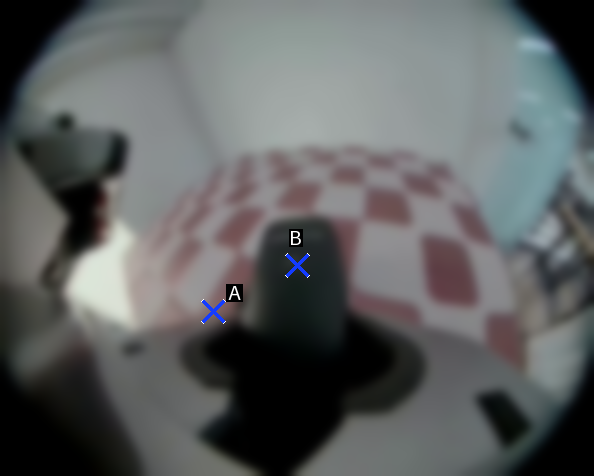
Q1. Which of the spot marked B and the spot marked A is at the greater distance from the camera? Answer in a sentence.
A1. The spot marked A is farther.

